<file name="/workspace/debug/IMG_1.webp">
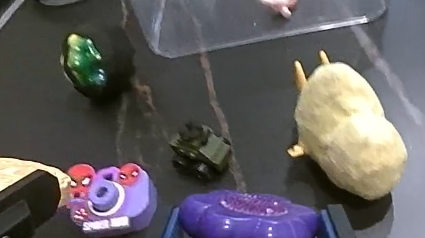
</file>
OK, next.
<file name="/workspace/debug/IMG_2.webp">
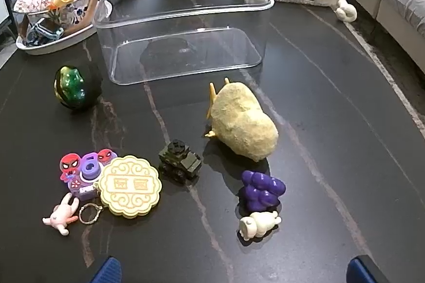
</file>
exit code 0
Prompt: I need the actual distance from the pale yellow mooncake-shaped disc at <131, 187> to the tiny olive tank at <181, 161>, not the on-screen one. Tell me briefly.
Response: roughly 5.1 cm

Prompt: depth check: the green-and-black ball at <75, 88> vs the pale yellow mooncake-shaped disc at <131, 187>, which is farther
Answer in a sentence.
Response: It would be the green-and-black ball.

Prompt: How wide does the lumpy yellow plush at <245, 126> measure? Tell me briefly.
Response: Maybe 5.5 cm.

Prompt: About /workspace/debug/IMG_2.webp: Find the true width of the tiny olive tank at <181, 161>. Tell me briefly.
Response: 4.1 cm, roughly.

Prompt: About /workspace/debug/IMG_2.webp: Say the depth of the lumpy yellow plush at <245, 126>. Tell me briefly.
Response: Around 26.1 cm.

